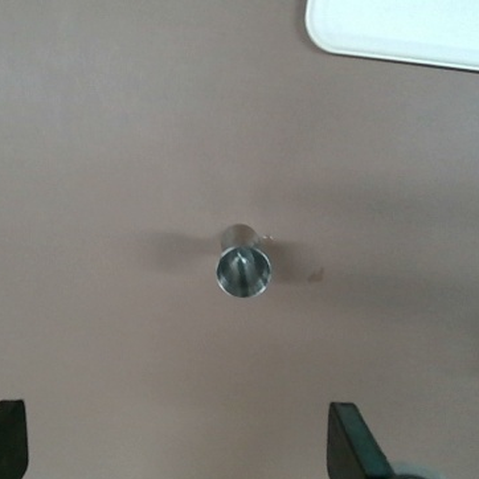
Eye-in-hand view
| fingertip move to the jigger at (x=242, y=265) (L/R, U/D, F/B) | 4 cm to the right, 1 cm up and 28 cm forward |
